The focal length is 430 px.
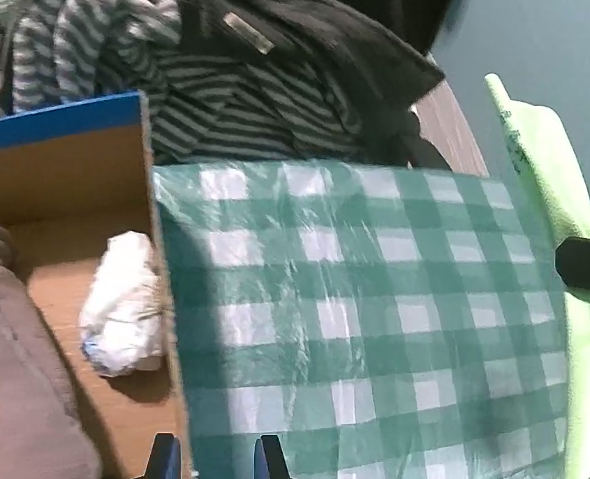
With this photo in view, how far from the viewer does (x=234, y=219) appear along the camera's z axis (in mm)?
328

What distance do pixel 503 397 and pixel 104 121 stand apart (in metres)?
0.347

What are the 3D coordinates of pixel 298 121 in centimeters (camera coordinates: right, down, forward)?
(0.9, -15.3, 54.4)

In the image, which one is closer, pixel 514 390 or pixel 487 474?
pixel 487 474

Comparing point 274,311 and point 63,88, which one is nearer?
point 274,311

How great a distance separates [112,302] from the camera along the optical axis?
0.228 meters

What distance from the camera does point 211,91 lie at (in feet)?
1.647

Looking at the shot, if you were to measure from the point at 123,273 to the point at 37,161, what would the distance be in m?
0.099

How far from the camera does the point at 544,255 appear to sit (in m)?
0.390

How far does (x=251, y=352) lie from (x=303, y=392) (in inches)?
1.74

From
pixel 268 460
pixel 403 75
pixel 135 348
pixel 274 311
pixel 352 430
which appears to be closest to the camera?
pixel 268 460

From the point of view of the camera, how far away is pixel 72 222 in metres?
0.299

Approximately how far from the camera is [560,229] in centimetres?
15.3

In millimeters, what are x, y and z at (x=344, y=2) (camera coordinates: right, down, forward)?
(73, -297, 474)

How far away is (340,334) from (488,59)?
83.7cm

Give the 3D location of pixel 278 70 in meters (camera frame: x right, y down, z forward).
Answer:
(-0.013, -0.217, 0.518)

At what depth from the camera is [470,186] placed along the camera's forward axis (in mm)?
409

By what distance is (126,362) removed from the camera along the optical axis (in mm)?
220

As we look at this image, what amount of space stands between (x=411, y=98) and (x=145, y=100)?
0.390 m

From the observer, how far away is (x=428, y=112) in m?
1.129

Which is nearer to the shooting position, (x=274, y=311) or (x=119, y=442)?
(x=119, y=442)

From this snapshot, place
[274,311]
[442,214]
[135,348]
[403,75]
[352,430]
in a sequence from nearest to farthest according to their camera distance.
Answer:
1. [135,348]
2. [352,430]
3. [274,311]
4. [442,214]
5. [403,75]

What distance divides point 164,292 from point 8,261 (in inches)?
6.54
